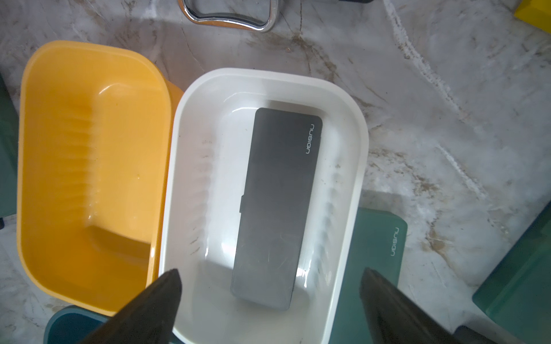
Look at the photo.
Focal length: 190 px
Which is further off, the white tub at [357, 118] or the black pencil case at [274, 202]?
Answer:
The black pencil case.
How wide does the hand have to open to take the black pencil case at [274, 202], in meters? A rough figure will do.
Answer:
0.07 m.
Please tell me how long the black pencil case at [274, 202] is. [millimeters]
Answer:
193 mm.
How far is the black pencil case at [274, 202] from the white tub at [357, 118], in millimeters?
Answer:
106 mm.
